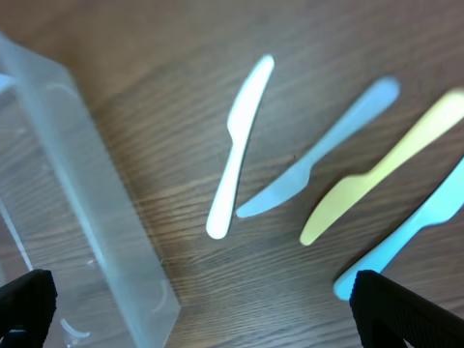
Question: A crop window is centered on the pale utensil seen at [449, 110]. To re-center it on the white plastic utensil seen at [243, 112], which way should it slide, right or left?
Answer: left

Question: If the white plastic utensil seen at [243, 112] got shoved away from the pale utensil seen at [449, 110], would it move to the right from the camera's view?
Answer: no

